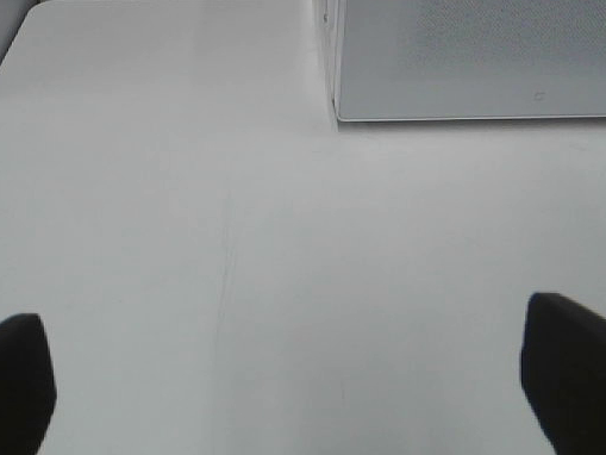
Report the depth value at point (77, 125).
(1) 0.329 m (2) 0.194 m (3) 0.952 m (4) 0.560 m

(4) 0.560 m

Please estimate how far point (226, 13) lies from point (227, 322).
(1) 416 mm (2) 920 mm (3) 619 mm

(1) 416 mm

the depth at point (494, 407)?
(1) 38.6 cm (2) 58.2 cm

(1) 38.6 cm

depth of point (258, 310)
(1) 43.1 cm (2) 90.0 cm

(1) 43.1 cm

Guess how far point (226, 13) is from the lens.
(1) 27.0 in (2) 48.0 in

(1) 27.0 in

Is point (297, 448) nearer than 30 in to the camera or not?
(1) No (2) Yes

(2) Yes

